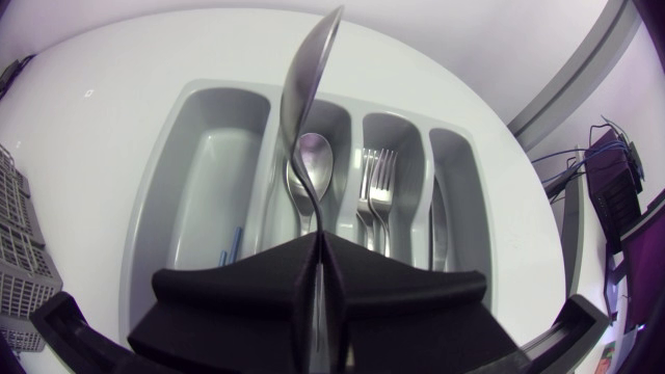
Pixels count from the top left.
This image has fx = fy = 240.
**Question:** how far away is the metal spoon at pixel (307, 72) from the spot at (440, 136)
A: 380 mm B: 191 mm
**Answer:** B

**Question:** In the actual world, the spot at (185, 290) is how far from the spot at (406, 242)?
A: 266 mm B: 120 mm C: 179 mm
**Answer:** C

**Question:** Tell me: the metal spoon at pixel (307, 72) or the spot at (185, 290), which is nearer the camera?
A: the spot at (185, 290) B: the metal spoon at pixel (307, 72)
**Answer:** A

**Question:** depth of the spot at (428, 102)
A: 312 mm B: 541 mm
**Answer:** A

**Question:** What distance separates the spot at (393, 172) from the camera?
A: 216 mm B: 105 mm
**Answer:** A

